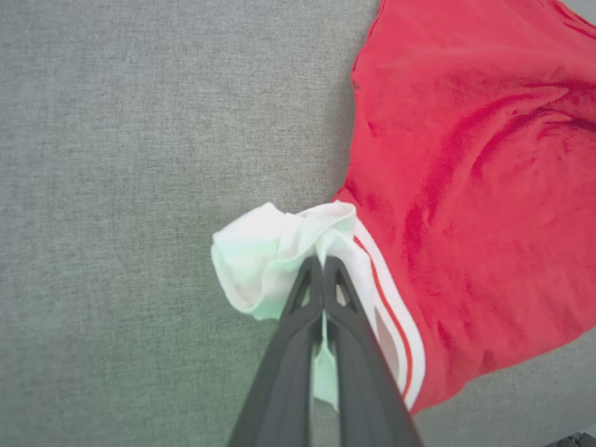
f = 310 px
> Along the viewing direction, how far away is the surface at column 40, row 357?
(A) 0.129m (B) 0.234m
(A)
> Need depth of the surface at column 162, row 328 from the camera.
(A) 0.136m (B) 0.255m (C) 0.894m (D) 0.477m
(A)
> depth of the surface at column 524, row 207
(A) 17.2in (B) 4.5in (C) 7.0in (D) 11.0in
(C)
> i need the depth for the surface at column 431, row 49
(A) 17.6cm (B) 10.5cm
(A)
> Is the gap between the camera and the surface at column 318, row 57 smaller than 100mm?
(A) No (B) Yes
(A)
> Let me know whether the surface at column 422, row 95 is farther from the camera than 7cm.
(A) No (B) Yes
(B)
